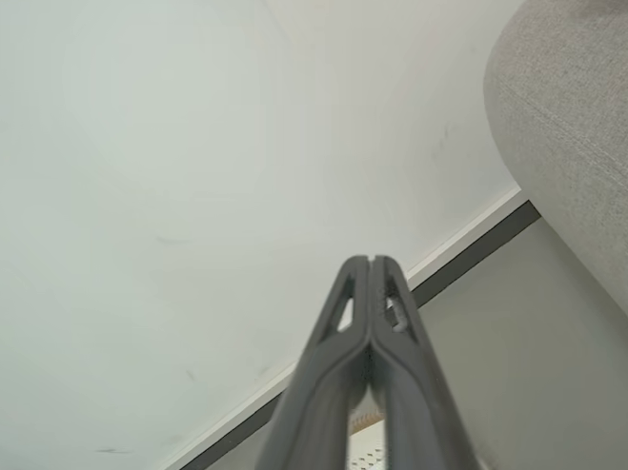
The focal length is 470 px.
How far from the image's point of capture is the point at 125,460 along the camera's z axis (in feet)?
3.131

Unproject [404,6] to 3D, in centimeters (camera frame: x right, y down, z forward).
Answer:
(10.2, -26.2, 52.1)

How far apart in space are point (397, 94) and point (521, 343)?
1.206 ft

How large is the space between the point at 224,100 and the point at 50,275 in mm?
367

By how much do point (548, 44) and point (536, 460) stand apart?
17.29 inches

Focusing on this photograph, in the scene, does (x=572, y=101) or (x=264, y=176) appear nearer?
(x=572, y=101)

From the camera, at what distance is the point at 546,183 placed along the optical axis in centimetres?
32.9

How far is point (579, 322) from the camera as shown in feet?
1.777

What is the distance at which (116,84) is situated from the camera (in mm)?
561

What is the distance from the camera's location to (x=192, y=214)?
0.659m

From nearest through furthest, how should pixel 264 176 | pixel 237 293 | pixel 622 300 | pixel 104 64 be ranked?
1. pixel 622 300
2. pixel 104 64
3. pixel 264 176
4. pixel 237 293

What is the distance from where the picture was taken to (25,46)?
0.535m

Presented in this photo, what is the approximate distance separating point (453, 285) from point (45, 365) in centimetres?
67.8

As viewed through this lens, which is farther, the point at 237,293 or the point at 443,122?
the point at 237,293

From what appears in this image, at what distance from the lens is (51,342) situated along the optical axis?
2.534 ft

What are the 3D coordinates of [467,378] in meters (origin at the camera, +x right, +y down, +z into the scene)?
(0.213, 0.202, 0.625)

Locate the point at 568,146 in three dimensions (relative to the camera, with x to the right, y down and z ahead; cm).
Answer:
(16.4, -5.8, 28.2)

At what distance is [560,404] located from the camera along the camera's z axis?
1.649 feet

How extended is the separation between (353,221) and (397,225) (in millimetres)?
69

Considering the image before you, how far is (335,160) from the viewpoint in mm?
623

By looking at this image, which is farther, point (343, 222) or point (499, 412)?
point (343, 222)

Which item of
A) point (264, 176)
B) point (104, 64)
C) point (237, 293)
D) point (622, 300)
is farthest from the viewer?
point (237, 293)

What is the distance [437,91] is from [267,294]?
39.7 centimetres
